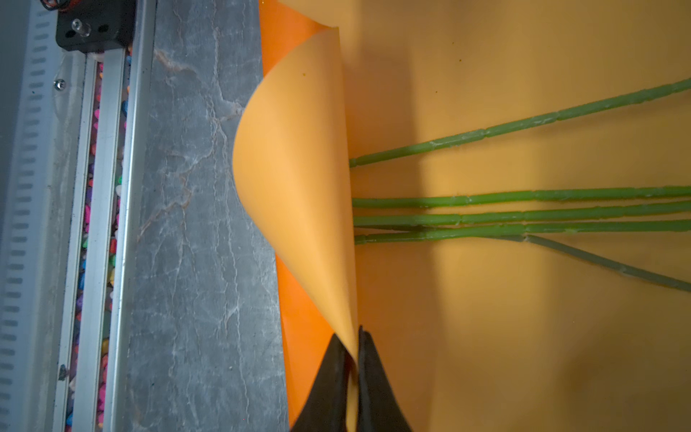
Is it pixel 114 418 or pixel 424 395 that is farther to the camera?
pixel 114 418

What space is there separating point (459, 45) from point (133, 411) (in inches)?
13.09

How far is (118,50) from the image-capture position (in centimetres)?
21.3

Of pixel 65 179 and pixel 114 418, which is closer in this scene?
pixel 114 418

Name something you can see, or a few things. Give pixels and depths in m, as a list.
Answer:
- orange wrapping paper (295,179): 0.084 m

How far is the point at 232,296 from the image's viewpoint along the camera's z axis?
171mm

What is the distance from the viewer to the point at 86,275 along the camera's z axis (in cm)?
20.0

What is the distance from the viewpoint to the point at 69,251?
0.204 meters

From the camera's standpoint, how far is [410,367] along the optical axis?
145 mm

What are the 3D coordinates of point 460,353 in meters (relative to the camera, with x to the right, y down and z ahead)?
(0.065, 0.079, 0.141)

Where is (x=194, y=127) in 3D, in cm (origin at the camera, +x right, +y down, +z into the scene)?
(-12.0, -5.9, 18.9)

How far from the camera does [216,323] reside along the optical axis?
172 millimetres

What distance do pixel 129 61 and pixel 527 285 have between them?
34.3cm

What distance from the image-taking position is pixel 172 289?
0.592ft

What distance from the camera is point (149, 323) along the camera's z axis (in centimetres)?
18.2

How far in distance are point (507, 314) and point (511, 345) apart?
0.016m

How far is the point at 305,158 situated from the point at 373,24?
13.7 cm

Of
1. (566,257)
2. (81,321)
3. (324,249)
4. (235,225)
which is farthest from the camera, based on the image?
(81,321)
